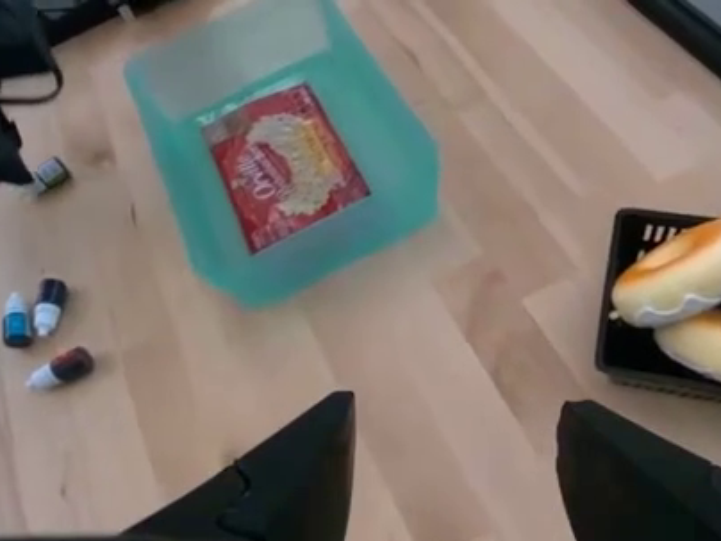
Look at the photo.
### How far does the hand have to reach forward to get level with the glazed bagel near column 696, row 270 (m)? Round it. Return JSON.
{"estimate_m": 0.19}

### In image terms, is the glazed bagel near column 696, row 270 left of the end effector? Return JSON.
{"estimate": false}

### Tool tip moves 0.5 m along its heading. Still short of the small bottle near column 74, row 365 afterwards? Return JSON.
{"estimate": false}

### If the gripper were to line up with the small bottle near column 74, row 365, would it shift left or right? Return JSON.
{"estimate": "left"}

